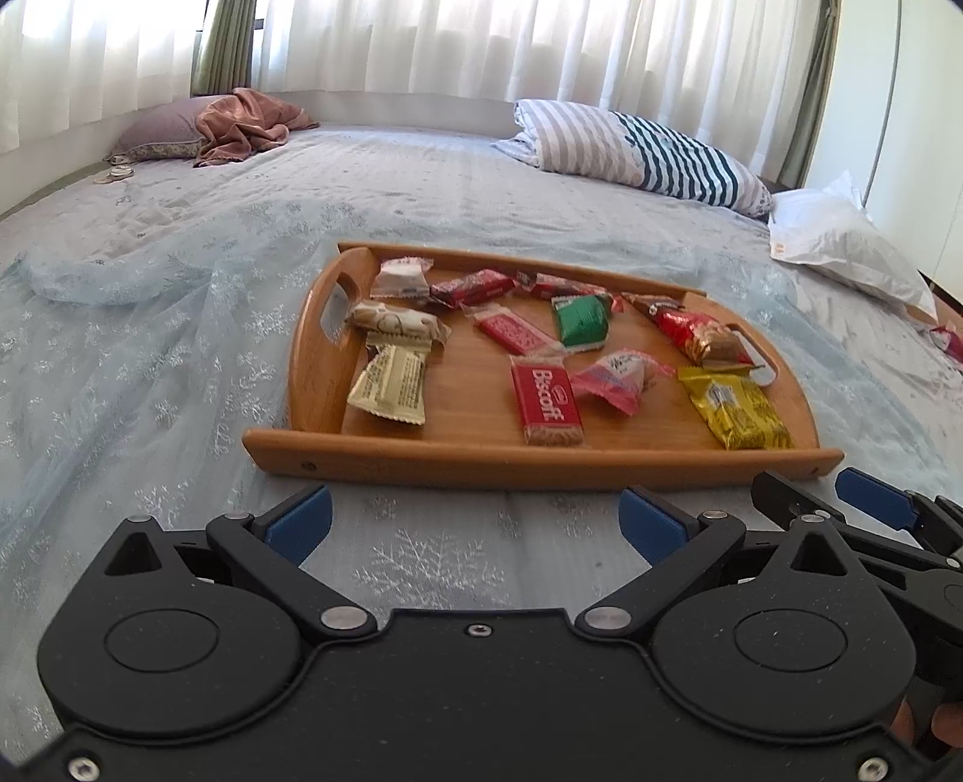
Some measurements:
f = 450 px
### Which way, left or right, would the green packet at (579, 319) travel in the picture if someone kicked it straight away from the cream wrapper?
right

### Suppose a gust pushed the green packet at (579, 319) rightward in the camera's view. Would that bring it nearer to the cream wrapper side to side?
no

